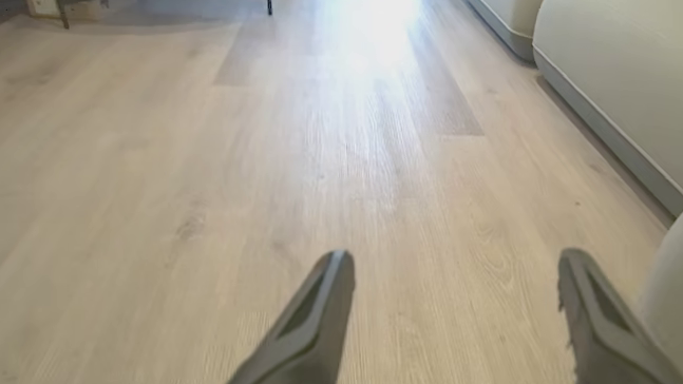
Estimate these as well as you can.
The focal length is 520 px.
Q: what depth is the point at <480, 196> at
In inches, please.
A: About 42 in.
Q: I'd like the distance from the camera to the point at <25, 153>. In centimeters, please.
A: About 127 cm.
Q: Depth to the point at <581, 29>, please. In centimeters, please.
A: About 129 cm.
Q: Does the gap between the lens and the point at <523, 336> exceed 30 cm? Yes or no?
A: Yes.
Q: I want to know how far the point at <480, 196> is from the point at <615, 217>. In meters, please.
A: About 0.29 m.
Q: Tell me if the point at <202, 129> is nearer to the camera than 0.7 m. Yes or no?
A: No.
